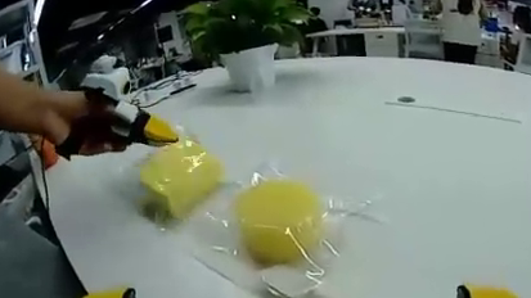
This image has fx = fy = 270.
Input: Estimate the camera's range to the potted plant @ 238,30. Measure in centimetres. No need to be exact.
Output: About 66 cm
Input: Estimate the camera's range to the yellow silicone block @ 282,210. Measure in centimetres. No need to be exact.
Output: About 23 cm
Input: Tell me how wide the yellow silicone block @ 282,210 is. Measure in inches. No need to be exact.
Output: About 3 in
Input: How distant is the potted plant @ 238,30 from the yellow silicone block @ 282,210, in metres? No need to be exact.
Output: About 0.62 m
